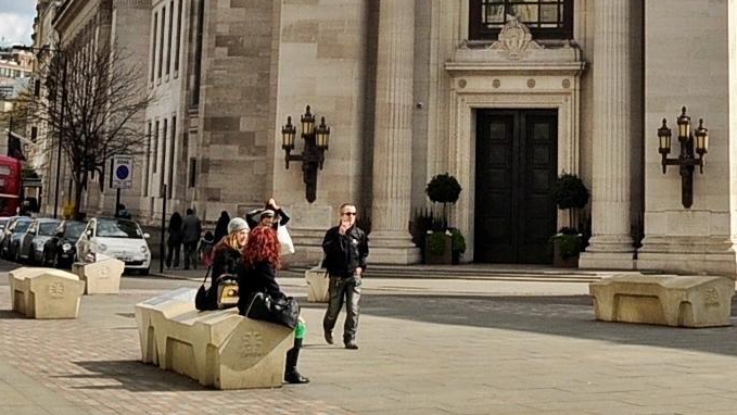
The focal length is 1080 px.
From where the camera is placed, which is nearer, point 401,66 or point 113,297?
point 113,297

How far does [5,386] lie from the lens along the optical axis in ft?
33.8

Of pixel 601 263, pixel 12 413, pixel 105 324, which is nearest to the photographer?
pixel 12 413

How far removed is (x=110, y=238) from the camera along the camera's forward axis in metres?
31.1

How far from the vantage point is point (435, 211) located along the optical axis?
101 ft

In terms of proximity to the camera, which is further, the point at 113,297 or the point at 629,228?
the point at 629,228

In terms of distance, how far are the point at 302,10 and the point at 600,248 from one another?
10.7m

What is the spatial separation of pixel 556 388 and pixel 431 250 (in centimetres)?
1897

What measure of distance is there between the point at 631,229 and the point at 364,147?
7.72 meters

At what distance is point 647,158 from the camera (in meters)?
28.1

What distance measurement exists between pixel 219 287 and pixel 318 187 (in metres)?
18.9

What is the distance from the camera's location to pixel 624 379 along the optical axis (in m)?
11.4

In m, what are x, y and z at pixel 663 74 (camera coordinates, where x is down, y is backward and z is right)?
(-3.44, -28.02, 7.65)

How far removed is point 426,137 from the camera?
30.9 metres

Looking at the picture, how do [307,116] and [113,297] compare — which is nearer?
[113,297]

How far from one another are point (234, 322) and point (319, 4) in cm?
2155

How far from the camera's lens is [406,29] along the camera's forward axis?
30286 millimetres

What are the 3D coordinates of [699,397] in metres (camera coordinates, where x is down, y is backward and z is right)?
(1.81, -10.32, 3.15)

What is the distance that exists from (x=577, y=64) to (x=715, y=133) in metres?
4.37

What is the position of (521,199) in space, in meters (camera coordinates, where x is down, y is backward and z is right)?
(-0.23, -30.94, 4.38)

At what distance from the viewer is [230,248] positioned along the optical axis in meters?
11.5

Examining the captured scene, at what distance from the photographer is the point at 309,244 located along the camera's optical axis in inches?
1186

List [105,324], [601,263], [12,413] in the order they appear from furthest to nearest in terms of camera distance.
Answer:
[601,263] > [105,324] > [12,413]
